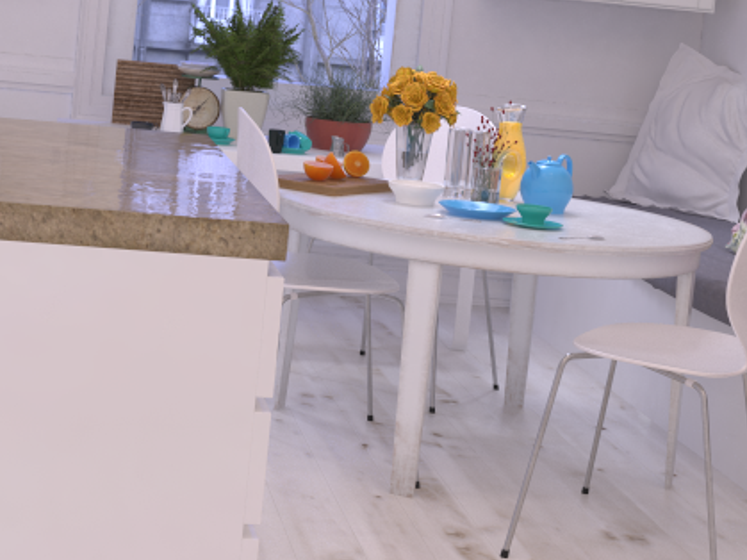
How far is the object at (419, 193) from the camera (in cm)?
409.5
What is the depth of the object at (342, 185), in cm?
427.3
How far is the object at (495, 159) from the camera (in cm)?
414.0
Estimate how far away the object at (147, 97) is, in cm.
583.8
